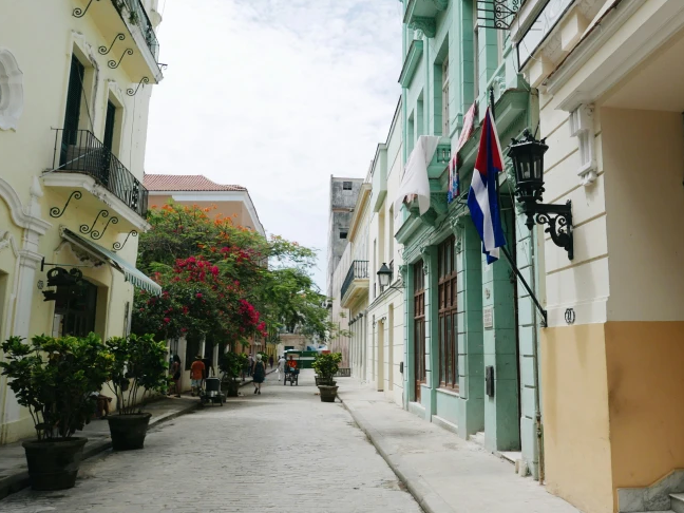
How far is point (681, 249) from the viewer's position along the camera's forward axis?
5489 mm

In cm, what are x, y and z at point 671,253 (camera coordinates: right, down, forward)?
(291, -2, 546)

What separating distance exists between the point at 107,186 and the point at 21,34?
10.3 feet

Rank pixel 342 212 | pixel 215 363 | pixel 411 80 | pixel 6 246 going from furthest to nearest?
pixel 342 212
pixel 215 363
pixel 411 80
pixel 6 246

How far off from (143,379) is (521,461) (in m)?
6.24

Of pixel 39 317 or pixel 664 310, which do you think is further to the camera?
pixel 39 317

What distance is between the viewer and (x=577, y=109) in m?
5.81

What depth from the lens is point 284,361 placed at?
3381 cm

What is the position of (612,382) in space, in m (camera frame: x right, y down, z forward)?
(2.28, 1.06, 5.25)

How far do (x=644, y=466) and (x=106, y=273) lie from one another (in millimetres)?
11744

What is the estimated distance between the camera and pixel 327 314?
29.9 meters

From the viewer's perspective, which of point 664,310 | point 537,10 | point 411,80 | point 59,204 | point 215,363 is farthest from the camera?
point 215,363

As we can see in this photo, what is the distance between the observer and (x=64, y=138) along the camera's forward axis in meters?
11.7

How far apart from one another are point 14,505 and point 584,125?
6.72m

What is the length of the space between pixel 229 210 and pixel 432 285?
83.6ft

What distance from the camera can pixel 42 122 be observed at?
1072 centimetres

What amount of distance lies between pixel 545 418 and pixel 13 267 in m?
8.17

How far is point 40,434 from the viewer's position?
7.53m

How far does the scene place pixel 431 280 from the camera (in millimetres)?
13186

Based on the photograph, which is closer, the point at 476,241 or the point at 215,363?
the point at 476,241

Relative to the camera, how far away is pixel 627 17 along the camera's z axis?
15.7 ft

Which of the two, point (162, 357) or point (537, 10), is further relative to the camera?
point (162, 357)

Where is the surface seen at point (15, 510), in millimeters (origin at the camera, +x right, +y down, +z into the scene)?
(-3182, 2474, 6255)
